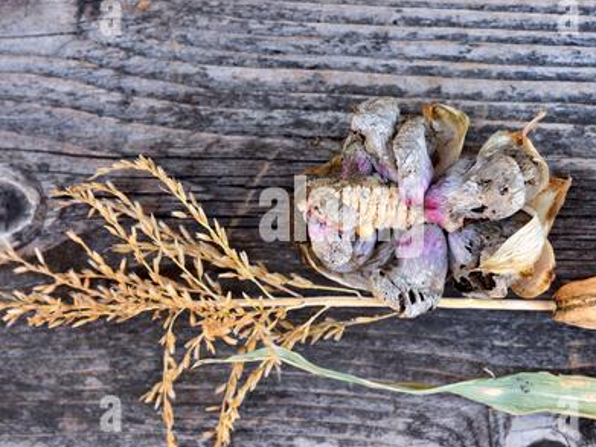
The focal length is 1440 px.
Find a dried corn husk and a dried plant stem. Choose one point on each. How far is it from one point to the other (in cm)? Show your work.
Dried corn husk: pixel (546, 257), depth ≈ 104.8 cm
Dried plant stem: pixel (383, 305), depth ≈ 109.7 cm
Gap in the image plane ≈ 12.4 cm
Depth gap = 109.7 - 104.8 = 4.9 cm
Total distance = sqrt(gap in the image plane^2 + depth gap^2) = sqrt(12.4^2 + 4.9^2) = 13.3 cm
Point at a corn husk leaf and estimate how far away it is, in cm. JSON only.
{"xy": [447, 135], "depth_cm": 105.6}
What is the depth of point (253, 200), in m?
1.100
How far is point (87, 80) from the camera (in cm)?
110.1
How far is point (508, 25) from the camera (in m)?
1.103
